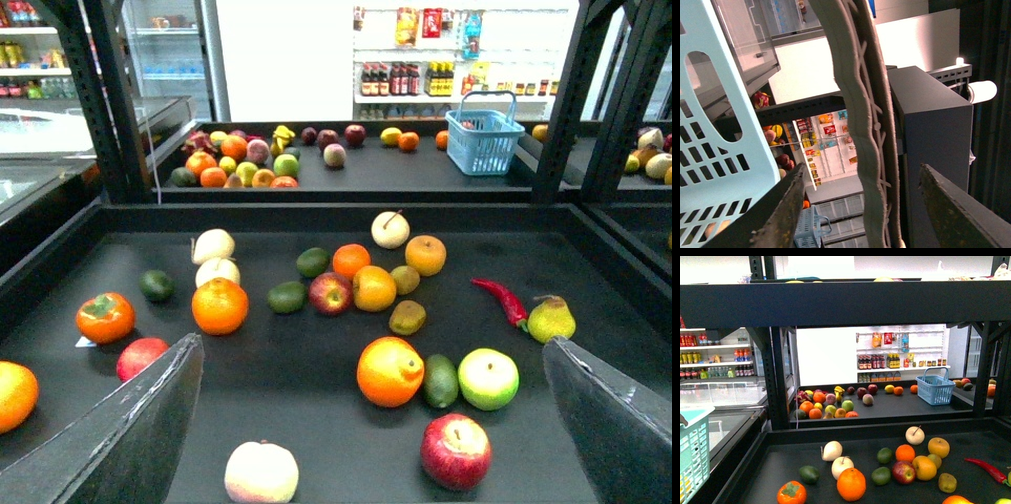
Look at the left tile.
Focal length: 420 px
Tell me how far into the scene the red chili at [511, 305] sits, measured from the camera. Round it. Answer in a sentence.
Its depth is about 75 centimetres.
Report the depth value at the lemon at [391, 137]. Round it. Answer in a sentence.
It's about 166 centimetres away.
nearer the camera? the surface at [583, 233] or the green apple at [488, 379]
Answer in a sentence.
Pretty sure it's the green apple at [488, 379].
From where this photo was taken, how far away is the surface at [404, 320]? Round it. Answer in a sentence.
That's 71 centimetres.
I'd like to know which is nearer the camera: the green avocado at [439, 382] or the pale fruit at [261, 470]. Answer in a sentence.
The pale fruit sits closer.
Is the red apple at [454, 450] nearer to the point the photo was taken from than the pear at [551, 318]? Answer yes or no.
Yes.
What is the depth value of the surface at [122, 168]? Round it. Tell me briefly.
Somewhere near 103 centimetres.
